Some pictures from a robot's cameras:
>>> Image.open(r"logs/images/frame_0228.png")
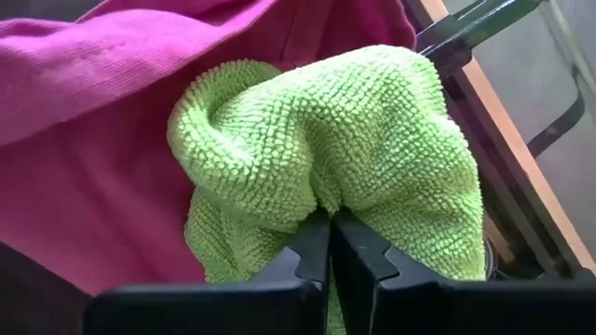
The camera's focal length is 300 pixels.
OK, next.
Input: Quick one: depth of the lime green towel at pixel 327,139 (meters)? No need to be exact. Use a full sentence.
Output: The camera is separated from the lime green towel at pixel 327,139 by 0.09 meters.
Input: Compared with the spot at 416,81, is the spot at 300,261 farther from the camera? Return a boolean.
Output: False
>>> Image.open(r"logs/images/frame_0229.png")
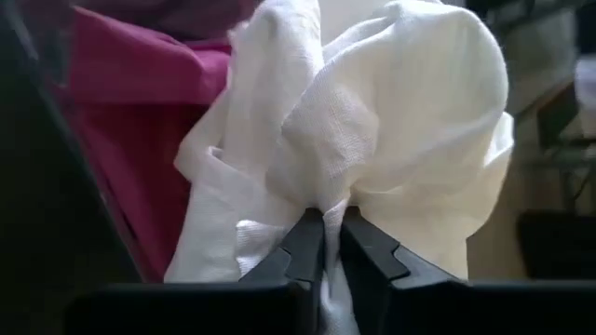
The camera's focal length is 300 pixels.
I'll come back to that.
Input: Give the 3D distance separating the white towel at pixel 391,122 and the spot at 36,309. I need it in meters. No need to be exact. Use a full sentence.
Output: distance from the white towel at pixel 391,122 to the spot at 36,309 is roughly 0.19 meters
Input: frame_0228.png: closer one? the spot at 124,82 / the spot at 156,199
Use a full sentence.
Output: Between the spot at 124,82 and the spot at 156,199, the one closer to the camera is the spot at 124,82.
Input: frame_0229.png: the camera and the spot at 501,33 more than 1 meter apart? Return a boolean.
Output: True
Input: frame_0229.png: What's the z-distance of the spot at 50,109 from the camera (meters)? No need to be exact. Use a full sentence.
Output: The distance between the lens and the spot at 50,109 is 0.15 meters.
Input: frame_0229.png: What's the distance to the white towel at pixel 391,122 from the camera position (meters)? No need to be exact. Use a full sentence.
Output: The distance from the camera to the white towel at pixel 391,122 is 0.11 meters.
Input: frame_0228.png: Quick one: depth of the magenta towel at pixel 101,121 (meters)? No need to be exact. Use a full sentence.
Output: Looking through the camera, the magenta towel at pixel 101,121 is about 0.10 meters away.
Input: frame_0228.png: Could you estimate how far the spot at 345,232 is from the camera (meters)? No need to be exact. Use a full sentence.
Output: The spot at 345,232 sits 0.08 meters from the camera.
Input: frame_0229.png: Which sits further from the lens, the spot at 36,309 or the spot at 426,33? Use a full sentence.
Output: When the spot at 426,33 and the spot at 36,309 are compared by camera distance, the farther is the spot at 36,309.
